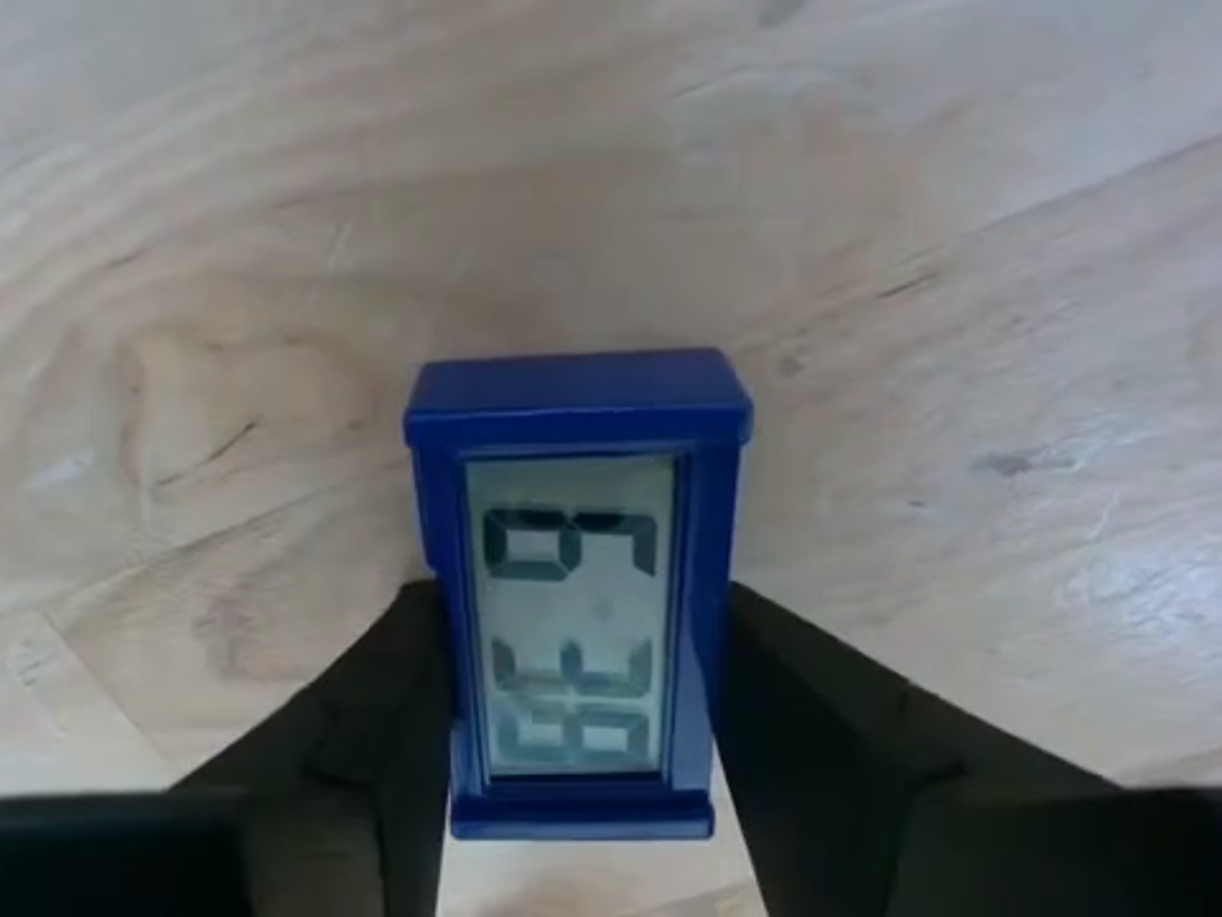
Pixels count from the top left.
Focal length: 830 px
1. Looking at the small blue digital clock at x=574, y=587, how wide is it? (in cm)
around 3.2 centimetres
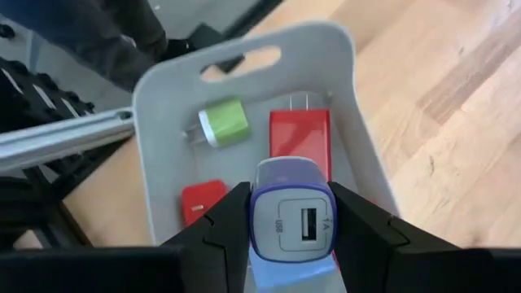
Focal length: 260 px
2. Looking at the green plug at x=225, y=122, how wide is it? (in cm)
around 3.5 centimetres
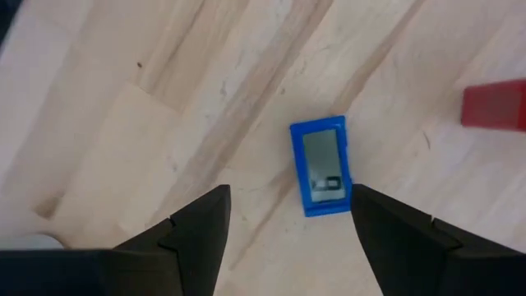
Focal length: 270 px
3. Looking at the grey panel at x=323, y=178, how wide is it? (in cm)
around 2.0 centimetres
